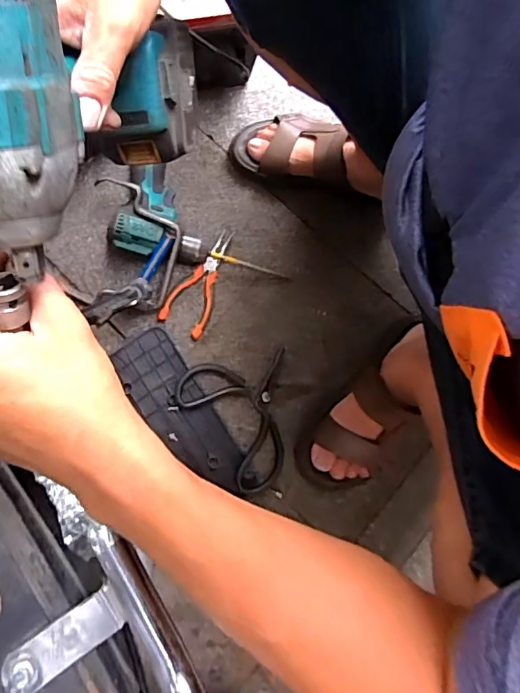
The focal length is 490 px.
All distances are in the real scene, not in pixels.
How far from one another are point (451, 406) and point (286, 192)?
38.0 centimetres

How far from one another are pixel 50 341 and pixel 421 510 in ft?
2.08

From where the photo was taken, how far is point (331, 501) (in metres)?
0.75

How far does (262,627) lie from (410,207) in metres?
0.29

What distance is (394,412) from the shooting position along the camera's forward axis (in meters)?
0.69

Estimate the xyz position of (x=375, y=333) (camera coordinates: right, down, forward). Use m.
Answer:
(0.148, -0.036, 0.740)

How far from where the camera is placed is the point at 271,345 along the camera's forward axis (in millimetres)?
727

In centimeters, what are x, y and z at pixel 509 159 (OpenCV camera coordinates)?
(12.9, -10.4, 27.1)

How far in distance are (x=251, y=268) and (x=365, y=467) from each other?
0.28 m

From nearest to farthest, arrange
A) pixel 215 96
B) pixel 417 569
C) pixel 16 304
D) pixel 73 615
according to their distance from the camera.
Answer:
1. pixel 16 304
2. pixel 73 615
3. pixel 215 96
4. pixel 417 569

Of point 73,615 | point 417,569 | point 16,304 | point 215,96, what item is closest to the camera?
point 16,304

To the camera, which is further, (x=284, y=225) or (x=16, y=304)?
(x=284, y=225)

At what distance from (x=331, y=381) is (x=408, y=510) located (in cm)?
18.3

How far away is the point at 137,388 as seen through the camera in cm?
70.0

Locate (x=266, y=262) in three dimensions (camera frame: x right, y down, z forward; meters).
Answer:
(0.003, -0.131, 0.717)

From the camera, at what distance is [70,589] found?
1.223 ft

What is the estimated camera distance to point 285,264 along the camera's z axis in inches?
28.36

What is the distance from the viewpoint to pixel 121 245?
63.6 cm

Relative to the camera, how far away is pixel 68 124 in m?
0.20

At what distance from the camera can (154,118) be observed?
320mm

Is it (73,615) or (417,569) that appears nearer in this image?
(73,615)

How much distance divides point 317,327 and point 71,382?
515mm
